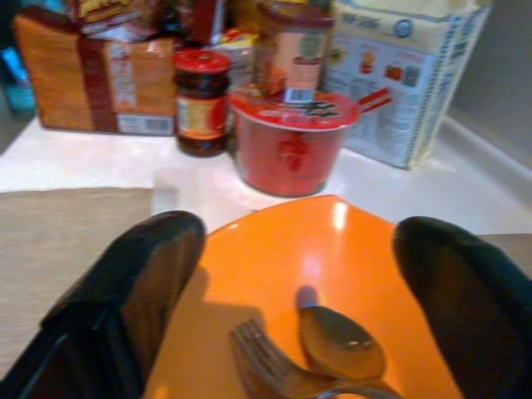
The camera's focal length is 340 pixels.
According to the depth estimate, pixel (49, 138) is 401 millimeters from the camera.
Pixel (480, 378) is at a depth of 67 millimeters.
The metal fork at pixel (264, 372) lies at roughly 184 millimeters from the camera.
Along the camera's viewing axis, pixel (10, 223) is 278 millimeters out.
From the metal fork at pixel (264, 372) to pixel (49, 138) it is 379 millimeters.
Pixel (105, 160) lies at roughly 375 millimeters from the camera.
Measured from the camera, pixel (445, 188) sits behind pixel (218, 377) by 228 millimeters.
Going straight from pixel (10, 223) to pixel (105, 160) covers 120 millimeters.
